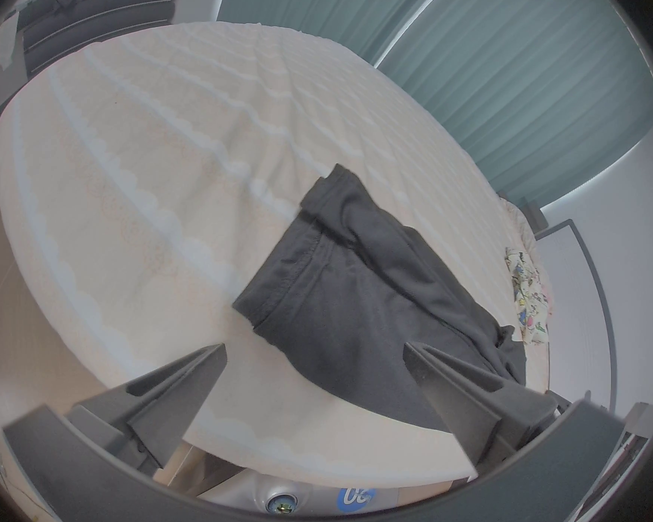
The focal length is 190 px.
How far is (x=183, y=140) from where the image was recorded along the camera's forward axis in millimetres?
128

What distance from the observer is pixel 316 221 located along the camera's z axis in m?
0.15

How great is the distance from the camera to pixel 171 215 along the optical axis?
108 mm

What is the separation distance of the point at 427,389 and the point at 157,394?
0.10 metres

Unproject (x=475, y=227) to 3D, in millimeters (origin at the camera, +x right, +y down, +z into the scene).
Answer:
(383, -82, 423)

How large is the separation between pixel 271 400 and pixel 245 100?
30.4 cm

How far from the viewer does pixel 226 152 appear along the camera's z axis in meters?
0.15

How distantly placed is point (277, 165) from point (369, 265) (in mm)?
126

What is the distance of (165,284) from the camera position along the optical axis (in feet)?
0.31

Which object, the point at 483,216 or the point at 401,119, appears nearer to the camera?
the point at 401,119

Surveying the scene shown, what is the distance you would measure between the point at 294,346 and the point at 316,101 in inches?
13.68

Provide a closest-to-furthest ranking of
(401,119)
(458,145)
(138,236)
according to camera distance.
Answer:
(138,236)
(401,119)
(458,145)

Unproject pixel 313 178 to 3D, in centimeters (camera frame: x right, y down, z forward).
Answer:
(-1.3, -8.4, 18.6)

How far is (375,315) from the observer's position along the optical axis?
0.503ft

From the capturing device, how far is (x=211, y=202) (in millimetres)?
126

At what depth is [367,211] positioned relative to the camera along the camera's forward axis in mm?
157

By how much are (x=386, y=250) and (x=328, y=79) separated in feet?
1.45

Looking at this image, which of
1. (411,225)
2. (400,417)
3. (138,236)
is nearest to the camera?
(138,236)

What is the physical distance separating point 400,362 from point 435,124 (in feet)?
3.69

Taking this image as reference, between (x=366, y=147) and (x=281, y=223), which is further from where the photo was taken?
(x=366, y=147)

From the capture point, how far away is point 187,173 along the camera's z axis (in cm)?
12.2

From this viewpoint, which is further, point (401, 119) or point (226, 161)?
point (401, 119)

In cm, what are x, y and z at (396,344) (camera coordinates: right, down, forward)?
(6.0, 7.1, 15.4)
